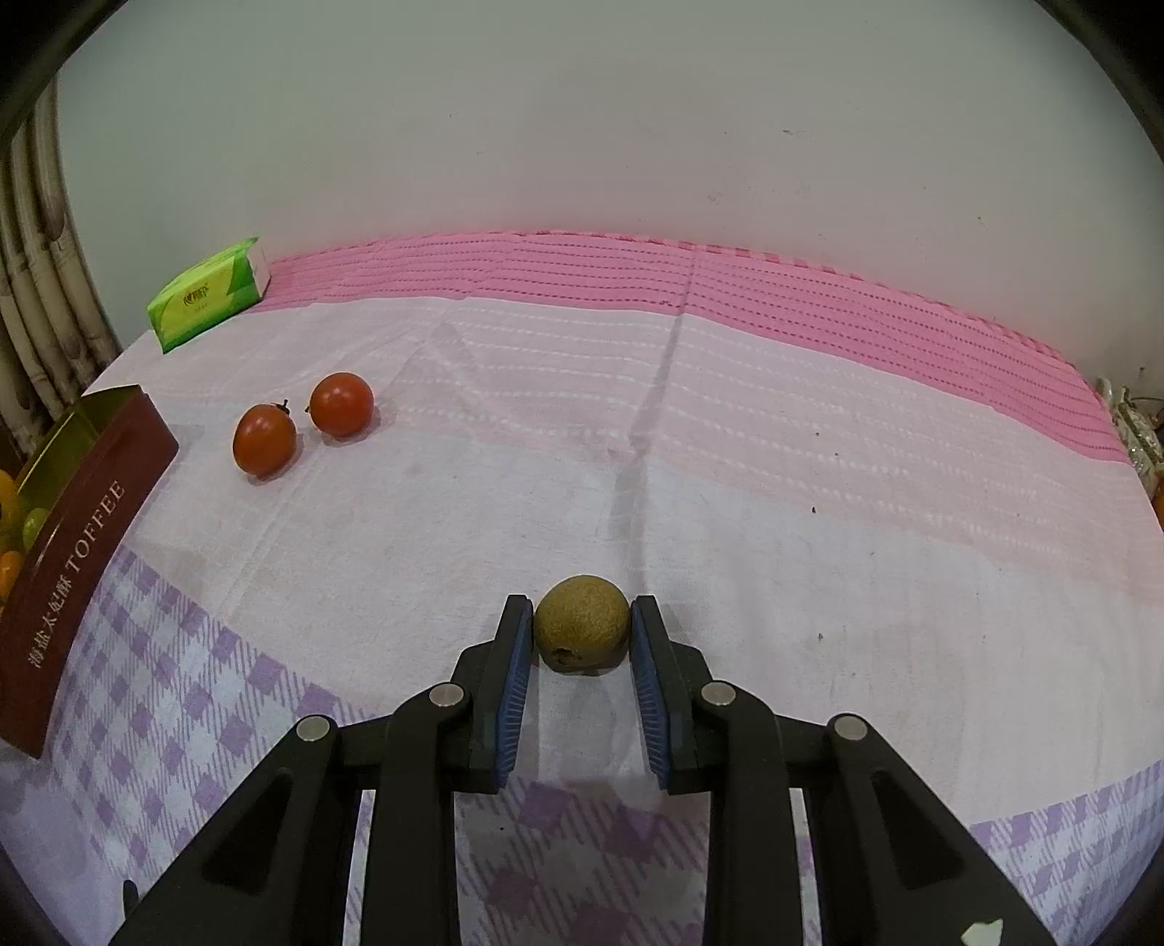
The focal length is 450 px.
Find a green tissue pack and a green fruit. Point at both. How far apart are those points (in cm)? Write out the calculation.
Green tissue pack: at (224, 284), depth ≈ 30.4 cm
Green fruit: at (583, 615), depth ≈ 11.0 cm
Offset in the image plane ≈ 42.5 cm
Depth offset = 30.4 − 11.0 = 19.4 cm
Straight-line distance = √(offset in the image plane² + depth offset²) = √(42.5² + 19.4²) = 46.7 cm
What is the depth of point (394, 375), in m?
0.22
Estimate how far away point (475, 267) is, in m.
0.32
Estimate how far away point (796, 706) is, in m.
0.11
